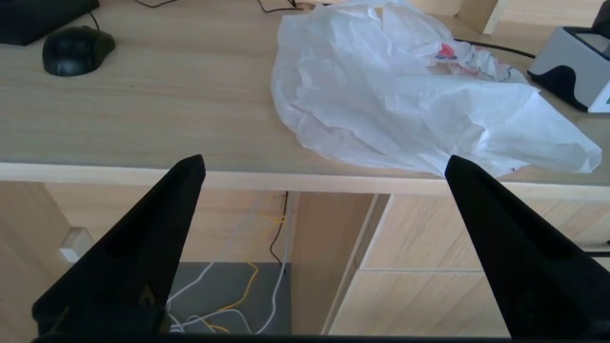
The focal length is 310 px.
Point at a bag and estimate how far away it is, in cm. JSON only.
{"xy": [410, 86], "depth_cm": 21.1}
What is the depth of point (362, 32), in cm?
36.9
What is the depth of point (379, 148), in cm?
28.3
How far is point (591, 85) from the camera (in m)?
0.39
